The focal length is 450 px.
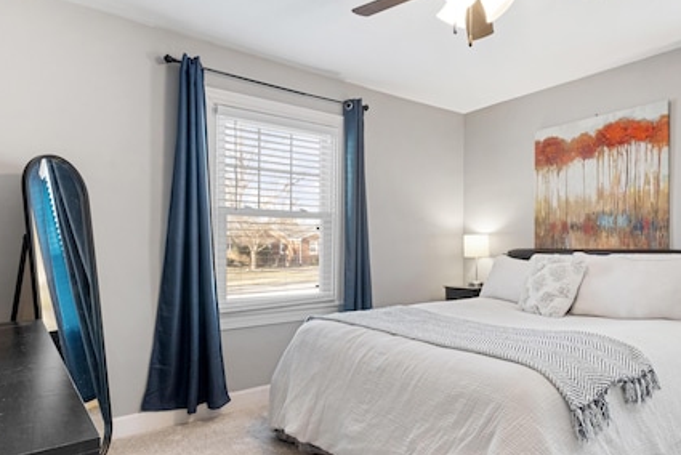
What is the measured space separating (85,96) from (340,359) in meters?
2.15

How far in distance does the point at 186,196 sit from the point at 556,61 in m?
2.85

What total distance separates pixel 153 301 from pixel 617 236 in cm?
336

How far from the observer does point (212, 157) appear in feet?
10.7

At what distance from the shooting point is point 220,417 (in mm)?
3111

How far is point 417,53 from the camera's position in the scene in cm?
329

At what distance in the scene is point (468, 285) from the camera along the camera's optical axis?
4425 mm

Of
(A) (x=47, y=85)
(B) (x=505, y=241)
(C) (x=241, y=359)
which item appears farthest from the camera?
(B) (x=505, y=241)

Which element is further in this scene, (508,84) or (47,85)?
(508,84)

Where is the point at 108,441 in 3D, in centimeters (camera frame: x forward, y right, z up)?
(255, -124, -116)

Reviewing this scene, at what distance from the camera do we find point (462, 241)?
465cm

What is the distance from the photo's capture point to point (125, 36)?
299 centimetres

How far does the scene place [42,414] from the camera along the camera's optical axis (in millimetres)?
877

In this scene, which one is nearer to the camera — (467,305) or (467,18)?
(467,18)

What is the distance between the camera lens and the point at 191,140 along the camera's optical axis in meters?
3.06

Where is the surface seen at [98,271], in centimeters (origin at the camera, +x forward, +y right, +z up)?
(284, -141, -27)

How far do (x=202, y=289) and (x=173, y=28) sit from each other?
1.70 m

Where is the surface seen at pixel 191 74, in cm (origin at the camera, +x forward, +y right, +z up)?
(307, -94, 98)

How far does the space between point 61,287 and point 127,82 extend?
4.32ft

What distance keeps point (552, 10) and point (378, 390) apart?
2.37 meters

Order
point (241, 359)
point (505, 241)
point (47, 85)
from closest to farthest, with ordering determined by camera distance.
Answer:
1. point (47, 85)
2. point (241, 359)
3. point (505, 241)

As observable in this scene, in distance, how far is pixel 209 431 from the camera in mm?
2869
